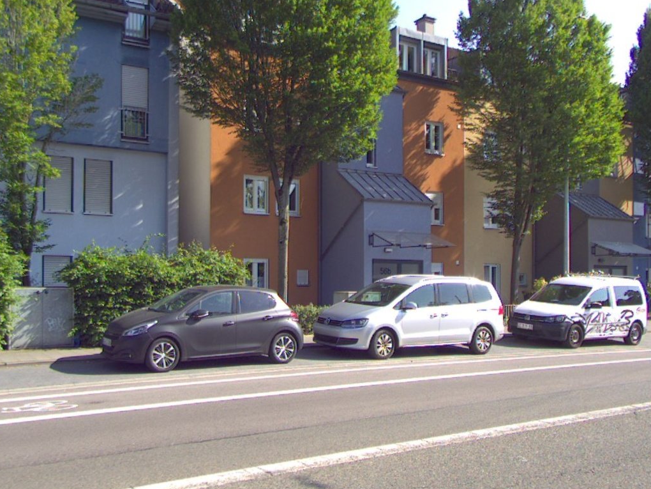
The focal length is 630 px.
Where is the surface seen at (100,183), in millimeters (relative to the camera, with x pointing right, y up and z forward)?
(-6526, 1715, 17607)

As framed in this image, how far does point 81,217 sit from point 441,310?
1012 cm

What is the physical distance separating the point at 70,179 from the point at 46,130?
3.43 meters

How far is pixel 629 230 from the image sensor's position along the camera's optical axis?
33.3m

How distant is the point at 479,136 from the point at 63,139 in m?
13.7

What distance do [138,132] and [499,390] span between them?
1337 centimetres

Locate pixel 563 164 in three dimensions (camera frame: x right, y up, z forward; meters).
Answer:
(7.97, 2.58, 22.77)

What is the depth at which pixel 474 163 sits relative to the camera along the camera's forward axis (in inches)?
1077

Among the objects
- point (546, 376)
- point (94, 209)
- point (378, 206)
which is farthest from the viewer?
point (378, 206)

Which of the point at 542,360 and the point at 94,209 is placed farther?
the point at 94,209

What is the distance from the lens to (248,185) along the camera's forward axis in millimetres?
25216

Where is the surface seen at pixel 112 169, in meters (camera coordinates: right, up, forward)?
(-6.22, 2.11, 17.77)

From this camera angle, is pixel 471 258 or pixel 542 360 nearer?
pixel 542 360

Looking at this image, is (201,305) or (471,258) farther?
(471,258)

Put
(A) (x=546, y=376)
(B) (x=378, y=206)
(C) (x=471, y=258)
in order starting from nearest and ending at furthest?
(A) (x=546, y=376)
(B) (x=378, y=206)
(C) (x=471, y=258)

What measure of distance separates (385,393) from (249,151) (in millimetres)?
10685

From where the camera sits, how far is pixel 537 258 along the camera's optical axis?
28.8 meters

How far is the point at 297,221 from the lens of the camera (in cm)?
2223

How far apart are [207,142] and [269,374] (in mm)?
11776

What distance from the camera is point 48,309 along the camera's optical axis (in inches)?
508

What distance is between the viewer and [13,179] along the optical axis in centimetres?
1331

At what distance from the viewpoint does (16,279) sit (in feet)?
45.6

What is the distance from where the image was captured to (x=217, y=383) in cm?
918
